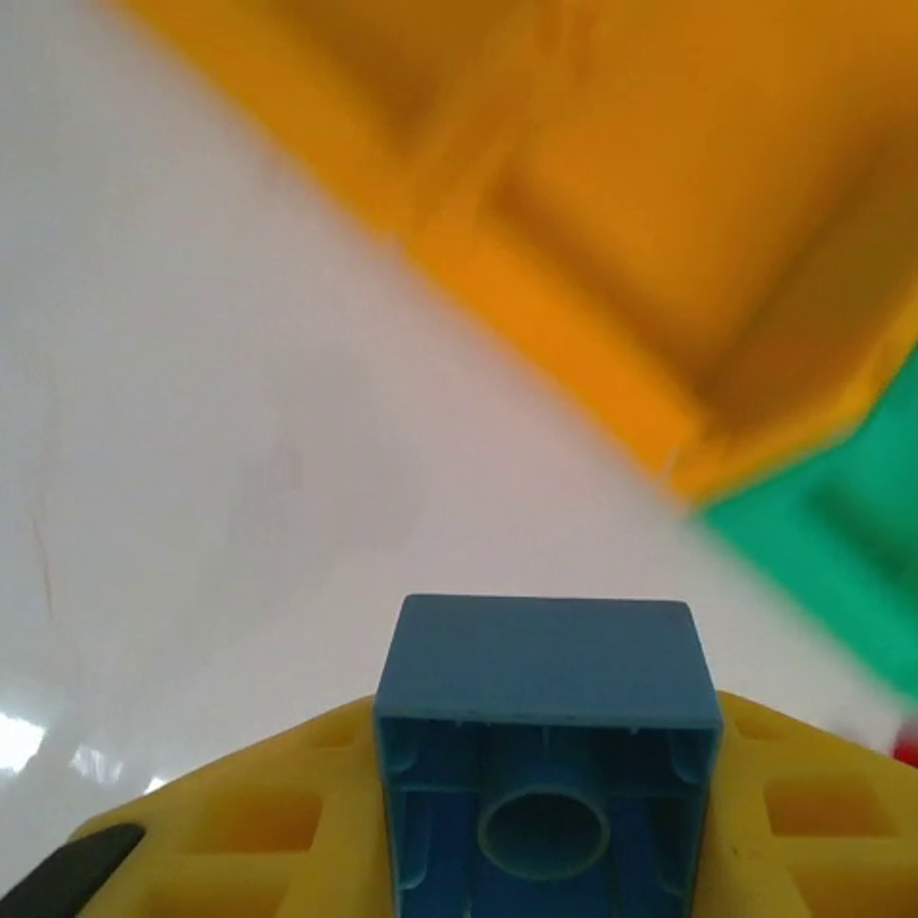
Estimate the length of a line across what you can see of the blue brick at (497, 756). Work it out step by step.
Real size ≈ 3.0 cm
Edges: (379, 756), (714, 756)
Apparent size = 714 - 379 = 335 px
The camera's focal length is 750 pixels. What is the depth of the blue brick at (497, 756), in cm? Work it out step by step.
Distance = focal length · real size / apparent size = 750 · 3.0 / 335 = 6.7 cm
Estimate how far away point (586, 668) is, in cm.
7.1
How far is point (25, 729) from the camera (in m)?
0.22
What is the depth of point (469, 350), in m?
0.25
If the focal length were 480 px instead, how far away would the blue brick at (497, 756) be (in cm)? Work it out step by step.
Distance = focal length · real size / apparent size = 480 · 3.0 / 335 = 4.3 cm
